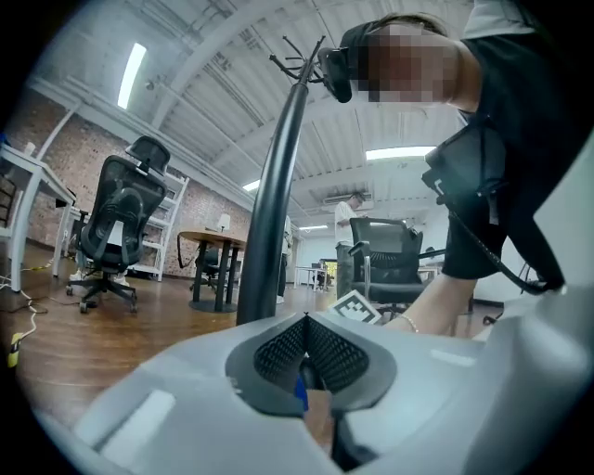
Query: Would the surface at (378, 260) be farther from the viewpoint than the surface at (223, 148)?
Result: no
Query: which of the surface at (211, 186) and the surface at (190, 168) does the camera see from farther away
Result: surface at (211, 186)
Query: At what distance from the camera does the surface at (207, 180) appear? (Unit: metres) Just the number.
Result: 3.01
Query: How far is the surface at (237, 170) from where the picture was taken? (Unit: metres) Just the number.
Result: 3.21
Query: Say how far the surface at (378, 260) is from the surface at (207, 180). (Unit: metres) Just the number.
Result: 3.96
